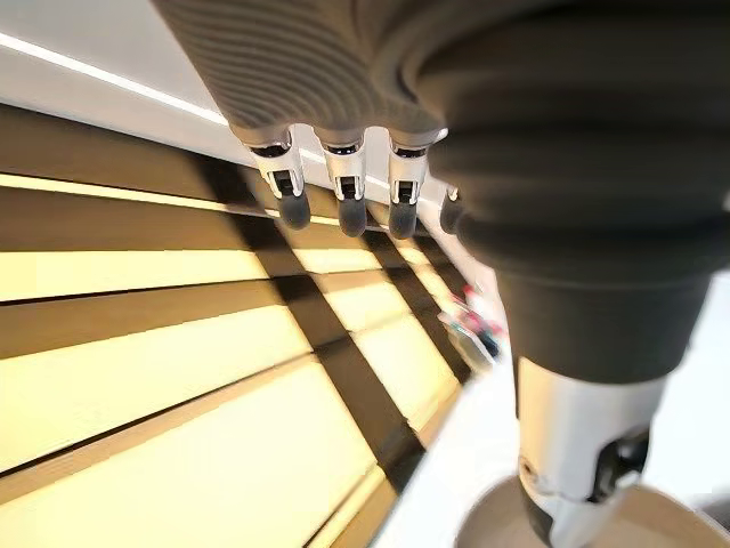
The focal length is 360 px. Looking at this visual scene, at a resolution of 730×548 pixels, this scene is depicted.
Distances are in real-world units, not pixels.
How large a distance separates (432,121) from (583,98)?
6.2 cm

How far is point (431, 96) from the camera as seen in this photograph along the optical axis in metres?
0.06

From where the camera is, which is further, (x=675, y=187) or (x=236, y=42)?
(x=236, y=42)

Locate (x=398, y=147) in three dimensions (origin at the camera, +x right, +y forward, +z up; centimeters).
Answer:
(1.1, 14.7, 6.0)

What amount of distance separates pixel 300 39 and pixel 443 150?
0.115ft

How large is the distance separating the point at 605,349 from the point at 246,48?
0.09 meters

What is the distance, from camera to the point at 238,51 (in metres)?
0.07

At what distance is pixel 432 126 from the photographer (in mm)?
112

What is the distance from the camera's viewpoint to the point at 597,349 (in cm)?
6.6

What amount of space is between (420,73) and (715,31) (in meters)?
0.04

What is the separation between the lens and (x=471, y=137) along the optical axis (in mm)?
61

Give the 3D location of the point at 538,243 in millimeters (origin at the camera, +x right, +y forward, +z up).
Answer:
(28, 61, 9)

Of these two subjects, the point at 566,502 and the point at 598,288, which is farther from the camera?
the point at 566,502

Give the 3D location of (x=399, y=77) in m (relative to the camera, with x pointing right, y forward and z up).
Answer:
(0.005, 0.066, 0.040)

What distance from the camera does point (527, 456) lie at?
8.5cm

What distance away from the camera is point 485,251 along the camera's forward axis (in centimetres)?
6.8

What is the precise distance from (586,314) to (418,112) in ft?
0.22

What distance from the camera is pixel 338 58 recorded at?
0.237 ft

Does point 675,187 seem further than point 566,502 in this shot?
No

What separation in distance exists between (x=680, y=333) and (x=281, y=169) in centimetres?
13.9

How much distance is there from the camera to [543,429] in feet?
0.26
